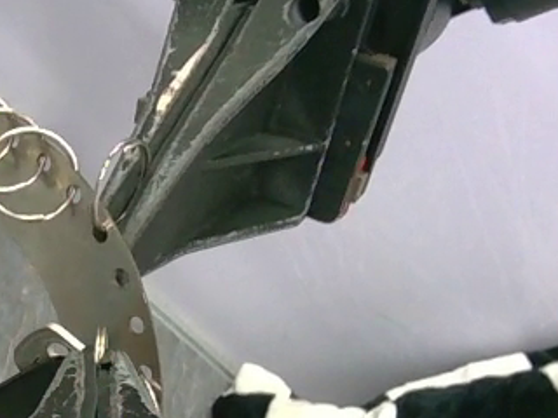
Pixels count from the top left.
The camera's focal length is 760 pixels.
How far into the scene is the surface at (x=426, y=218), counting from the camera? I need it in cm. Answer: Roughly 78.5 centimetres from the viewpoint.
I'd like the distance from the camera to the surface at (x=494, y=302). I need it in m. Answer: That's 0.829 metres.
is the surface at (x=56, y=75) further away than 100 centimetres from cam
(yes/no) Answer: No
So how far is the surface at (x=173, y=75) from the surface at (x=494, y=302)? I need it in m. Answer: Somewhere around 0.694 metres.
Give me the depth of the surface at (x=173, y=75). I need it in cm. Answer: It's about 19.2 centimetres away.
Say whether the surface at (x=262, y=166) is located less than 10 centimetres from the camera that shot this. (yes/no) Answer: No
